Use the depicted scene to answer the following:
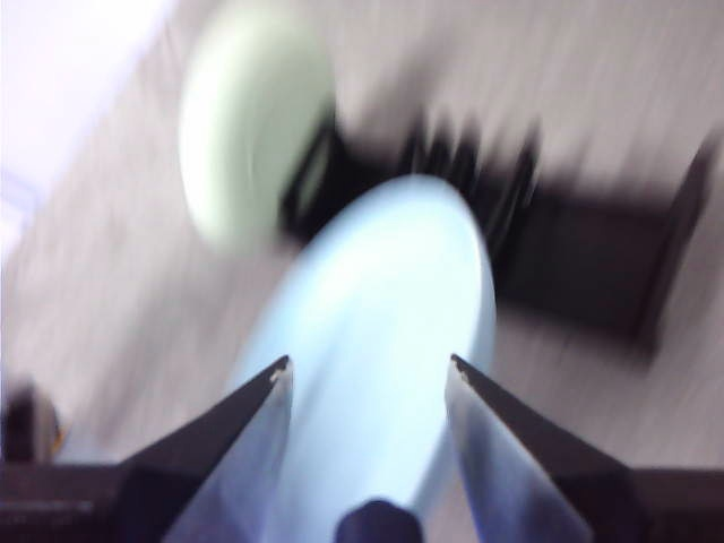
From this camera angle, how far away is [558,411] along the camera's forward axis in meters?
0.36

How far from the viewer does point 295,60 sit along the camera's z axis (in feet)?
1.33

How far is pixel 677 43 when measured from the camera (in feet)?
1.50

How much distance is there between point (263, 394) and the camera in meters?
0.10

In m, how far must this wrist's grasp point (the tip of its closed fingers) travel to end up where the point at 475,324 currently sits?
0.13

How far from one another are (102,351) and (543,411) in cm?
47.5

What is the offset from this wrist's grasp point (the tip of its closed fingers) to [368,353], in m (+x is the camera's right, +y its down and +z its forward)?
(-0.001, 0.023, 0.162)

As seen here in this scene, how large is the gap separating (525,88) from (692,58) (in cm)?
14.2

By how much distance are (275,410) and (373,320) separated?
19.5 cm

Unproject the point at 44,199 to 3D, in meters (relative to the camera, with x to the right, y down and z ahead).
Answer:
(-0.501, -0.108, 0.787)

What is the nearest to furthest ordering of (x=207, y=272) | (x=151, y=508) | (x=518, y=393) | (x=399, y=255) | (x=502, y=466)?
(x=151, y=508)
(x=502, y=466)
(x=399, y=255)
(x=518, y=393)
(x=207, y=272)

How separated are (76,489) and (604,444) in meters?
0.36

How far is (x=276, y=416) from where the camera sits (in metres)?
0.11

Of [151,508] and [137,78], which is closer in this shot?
[151,508]

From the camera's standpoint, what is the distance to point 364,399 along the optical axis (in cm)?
28.1

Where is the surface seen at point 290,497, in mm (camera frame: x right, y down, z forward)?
(-45, 126, 283)

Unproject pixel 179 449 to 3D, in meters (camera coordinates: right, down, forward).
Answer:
(-0.031, 0.030, 0.084)

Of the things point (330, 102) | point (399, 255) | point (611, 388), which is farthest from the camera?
point (330, 102)

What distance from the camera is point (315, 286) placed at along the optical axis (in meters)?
0.35

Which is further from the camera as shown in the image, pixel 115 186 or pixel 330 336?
pixel 115 186

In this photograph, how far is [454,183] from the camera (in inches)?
16.28

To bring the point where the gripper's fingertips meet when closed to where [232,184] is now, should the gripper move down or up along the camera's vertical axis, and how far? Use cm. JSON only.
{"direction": "up", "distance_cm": 9.2}

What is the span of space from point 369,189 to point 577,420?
11.25 inches

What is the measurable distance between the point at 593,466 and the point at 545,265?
347 mm

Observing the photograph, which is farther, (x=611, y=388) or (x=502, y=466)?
(x=611, y=388)

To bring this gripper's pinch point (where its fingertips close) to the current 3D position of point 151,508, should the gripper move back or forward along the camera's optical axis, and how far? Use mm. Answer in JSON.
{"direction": "back", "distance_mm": 72}

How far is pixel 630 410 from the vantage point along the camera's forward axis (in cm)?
34.6
